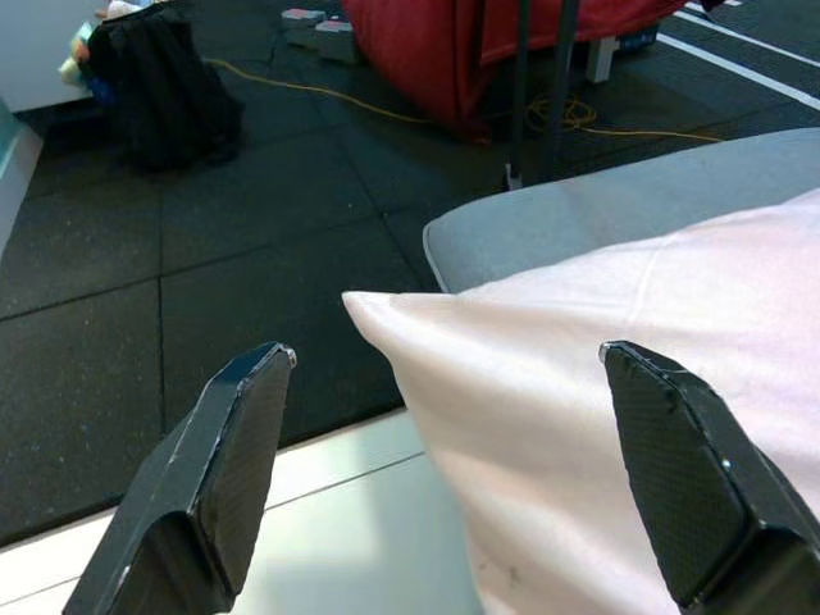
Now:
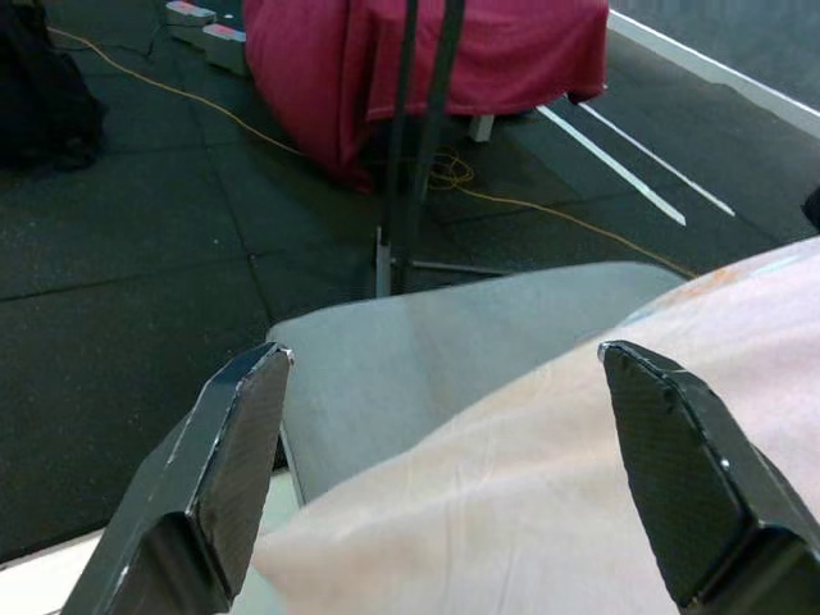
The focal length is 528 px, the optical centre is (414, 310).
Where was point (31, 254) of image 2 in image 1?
[196, 233]
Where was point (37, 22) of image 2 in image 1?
[186, 36]
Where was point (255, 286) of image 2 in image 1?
[391, 238]
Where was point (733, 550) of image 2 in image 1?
on the gripper
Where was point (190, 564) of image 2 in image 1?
on the gripper
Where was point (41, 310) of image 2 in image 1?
[210, 277]
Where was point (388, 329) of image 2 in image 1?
[544, 205]
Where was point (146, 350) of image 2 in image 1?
[301, 301]
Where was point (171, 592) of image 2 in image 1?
on the gripper
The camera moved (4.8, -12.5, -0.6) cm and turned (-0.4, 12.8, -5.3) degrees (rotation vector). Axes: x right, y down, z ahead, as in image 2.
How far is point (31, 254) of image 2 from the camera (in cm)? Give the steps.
Match in image 1: (196, 233)
Lens distortion: small
Corrected for the turn = (196, 233) rotated by (0.4, -12.8, 5.3) degrees = (51, 191)
Parallax in y = 191 - 254 = -63 px
Pixels from centre = 191 - 310 = -119 px
Depth = (focal length * move down - pixels from centre * move ahead) / parallax = (528 * (-12.5) - (-119) * (-0.6)) / (-63) = (-6600 - 71.4) / (-63) = -6671.4 / (-63) = 105.9 cm
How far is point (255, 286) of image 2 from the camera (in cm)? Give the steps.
Match in image 1: (391, 238)
Lens distortion: small
Corrected for the turn = (391, 238) rotated by (0.4, -12.8, 5.3) degrees = (277, 224)
Parallax in y = 224 - 286 = -62 px
Pixels from centre = 224 - 310 = -86 px
Depth = (focal length * move down - pixels from centre * move ahead) / parallax = (528 * (-12.5) - (-86) * (-0.6)) / (-62) = (-6600 - 51.6) / (-62) = -6651.6 / (-62) = 107.3 cm
